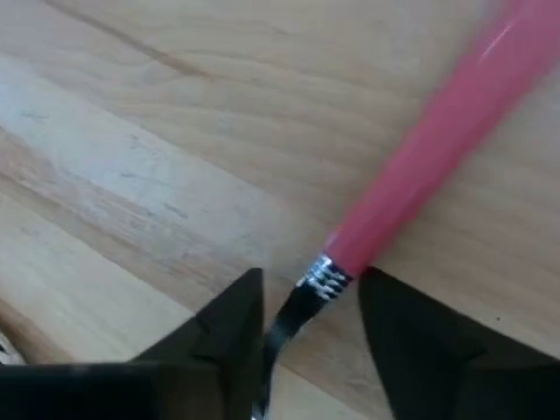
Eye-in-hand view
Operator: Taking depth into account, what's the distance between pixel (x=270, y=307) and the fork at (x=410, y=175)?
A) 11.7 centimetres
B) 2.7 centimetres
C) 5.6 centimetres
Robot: C
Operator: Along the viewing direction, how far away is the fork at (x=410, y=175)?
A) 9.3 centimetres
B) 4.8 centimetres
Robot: A
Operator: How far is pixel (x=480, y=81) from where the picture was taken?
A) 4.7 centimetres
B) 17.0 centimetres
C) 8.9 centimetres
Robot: C
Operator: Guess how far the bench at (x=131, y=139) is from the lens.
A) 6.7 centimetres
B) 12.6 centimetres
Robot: B
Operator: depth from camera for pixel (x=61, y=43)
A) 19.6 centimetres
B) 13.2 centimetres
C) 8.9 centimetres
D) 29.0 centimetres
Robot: B
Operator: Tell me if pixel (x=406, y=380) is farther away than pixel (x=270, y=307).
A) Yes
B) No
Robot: B
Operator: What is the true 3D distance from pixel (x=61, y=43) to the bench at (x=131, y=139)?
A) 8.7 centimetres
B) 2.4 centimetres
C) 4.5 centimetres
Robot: C
